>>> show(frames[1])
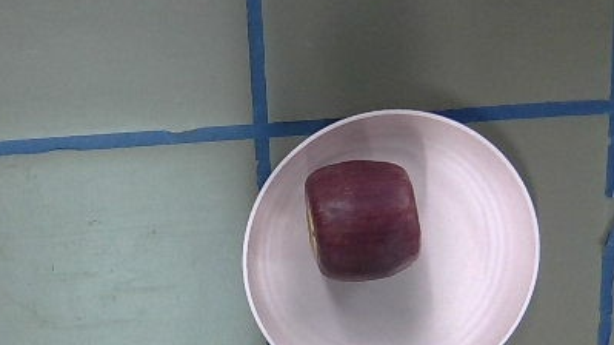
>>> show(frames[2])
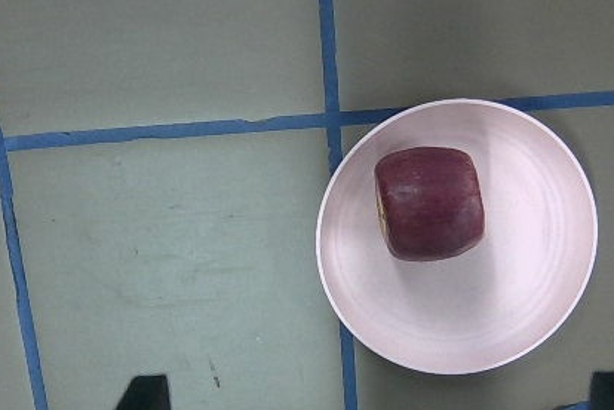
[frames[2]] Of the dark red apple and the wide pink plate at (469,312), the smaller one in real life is the dark red apple.
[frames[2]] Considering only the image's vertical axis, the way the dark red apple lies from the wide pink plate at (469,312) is up.
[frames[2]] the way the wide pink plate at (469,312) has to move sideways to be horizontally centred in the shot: left.
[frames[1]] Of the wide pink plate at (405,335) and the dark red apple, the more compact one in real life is the dark red apple.
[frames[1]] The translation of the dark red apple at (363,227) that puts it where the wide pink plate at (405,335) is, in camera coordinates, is 43 mm right, 74 mm down and 95 mm forward.
